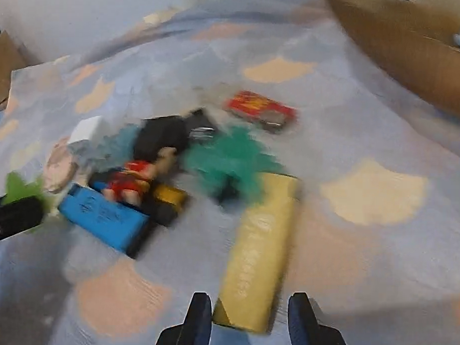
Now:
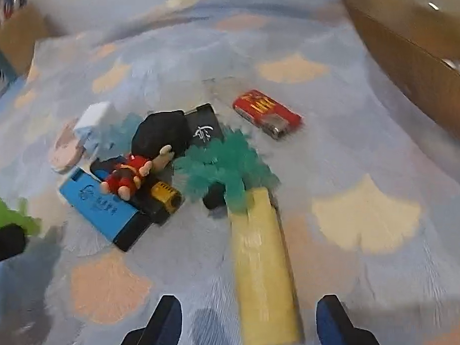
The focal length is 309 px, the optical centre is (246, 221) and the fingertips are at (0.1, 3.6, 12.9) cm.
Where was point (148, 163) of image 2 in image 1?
[151, 166]
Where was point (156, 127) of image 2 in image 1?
[156, 131]
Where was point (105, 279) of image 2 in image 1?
[116, 290]
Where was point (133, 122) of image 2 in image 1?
[129, 131]
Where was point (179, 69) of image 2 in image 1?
[168, 78]
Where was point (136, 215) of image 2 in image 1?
[143, 220]
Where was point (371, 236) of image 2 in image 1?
[385, 211]
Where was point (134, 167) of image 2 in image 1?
[138, 170]
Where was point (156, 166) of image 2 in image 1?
[159, 169]
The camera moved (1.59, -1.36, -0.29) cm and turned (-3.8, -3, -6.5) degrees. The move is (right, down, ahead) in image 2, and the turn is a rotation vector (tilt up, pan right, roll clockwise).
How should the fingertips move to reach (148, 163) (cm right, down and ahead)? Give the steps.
Same point in image 1: (151, 166)
Lens distortion: small
Corrected for the turn = (151, 166) rotated by (3.8, 3, 6.5) degrees = (175, 136)
Shift in x = 175 - 148 = 27 px
Pixels from centre = 175 - 246 = -71 px
Depth = (focal length * move right - pixels from centre * move ahead) / shift = (309 * 1.59 - (-71) * (-0.29)) / 27 = (491.31 - 20.59) / 27 = 470.72 / 27 = 17.4 cm
Right of the camera: about -5.8 cm
Down from the camera: about -3.5 cm
From the fingertips = (right, down, depth) - fingertips = (-5.8, -3.5, 17.4) - (0.1, 3.6, 12.9) = (-5.9, -7.1, 4.5) cm
Is that point where the fingertips would close? no
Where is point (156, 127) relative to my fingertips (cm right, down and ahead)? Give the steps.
Same point in image 1: (156, 131)
Lens distortion: small
Corrected for the turn = (156, 131) rotated by (3.8, 3, 6.5) degrees = (183, 101)
Shift in x = 183 - 156 = 27 px
Pixels from centre = 183 - 246 = -63 px
Depth = (focal length * move right - pixels from centre * move ahead) / shift = (309 * 1.59 - (-63) * (-0.29)) / 27 = (491.31 - 18.27) / 27 = 473.04 / 27 = 17.5 cm
Right of the camera: about -5.5 cm
Down from the camera: about -5.7 cm
From the fingertips = (right, down, depth) - fingertips = (-5.5, -5.7, 17.5) - (0.1, 3.6, 12.9) = (-5.6, -9.3, 4.6) cm
Is that point where the fingertips would close? no
